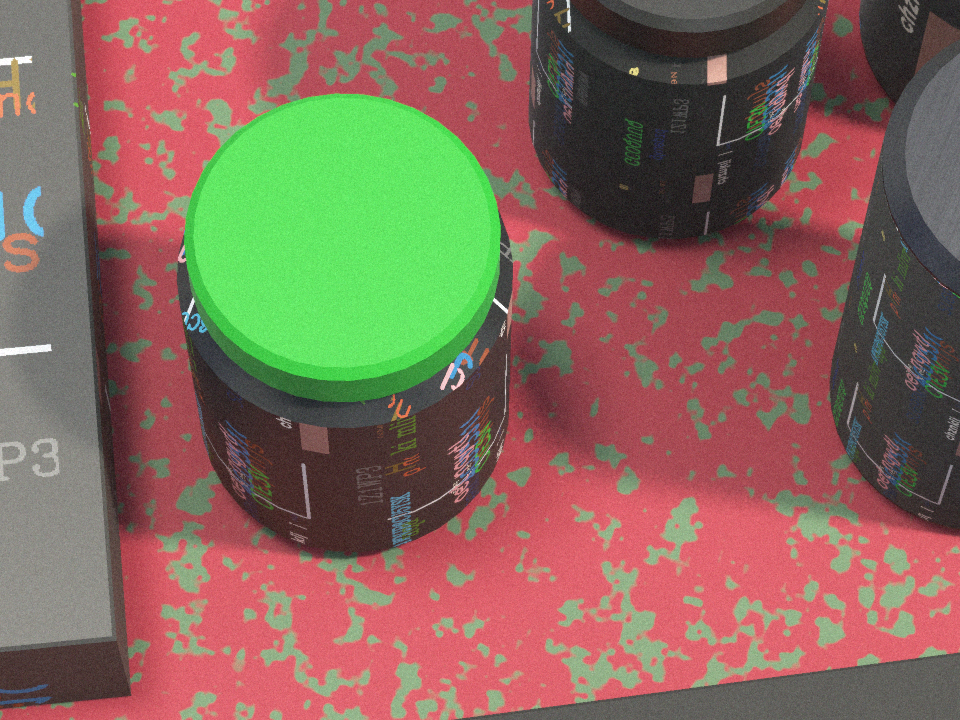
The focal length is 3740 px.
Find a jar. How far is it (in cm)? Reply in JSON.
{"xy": [348, 321], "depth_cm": 73.4}
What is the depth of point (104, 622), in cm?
77.2
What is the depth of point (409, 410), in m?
0.75
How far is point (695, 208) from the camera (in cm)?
82.9
